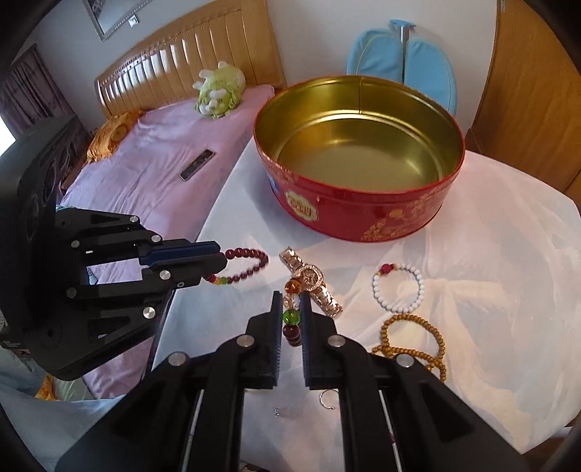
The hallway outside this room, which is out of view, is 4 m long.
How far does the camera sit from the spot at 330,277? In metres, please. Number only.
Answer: 0.220
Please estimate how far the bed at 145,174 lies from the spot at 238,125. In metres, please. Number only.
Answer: 0.461
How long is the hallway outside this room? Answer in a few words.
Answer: 4 m
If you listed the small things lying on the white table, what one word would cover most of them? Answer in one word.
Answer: Jewellery
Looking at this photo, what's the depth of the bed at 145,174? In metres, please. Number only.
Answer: 0.786
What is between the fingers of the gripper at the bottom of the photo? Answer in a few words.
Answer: A string of beads
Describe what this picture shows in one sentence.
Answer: Two black robot grippers are over a white table with bracelets, a watch and a red round container with a gold inside, next to a bed with pink bedding.
